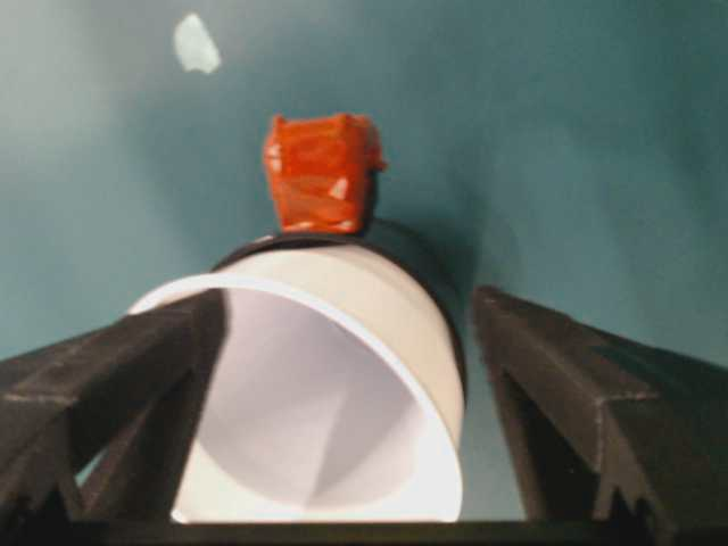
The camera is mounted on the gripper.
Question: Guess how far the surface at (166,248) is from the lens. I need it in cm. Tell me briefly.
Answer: That's 23.4 cm.

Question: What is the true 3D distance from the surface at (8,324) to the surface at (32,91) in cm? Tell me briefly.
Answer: Just about 8.0 cm.

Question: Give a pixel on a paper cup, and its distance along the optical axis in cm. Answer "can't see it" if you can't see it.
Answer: (330,388), 19.5 cm

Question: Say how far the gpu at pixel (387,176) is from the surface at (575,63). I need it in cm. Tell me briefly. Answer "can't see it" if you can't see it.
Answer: can't see it

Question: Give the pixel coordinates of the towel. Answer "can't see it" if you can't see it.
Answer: can't see it

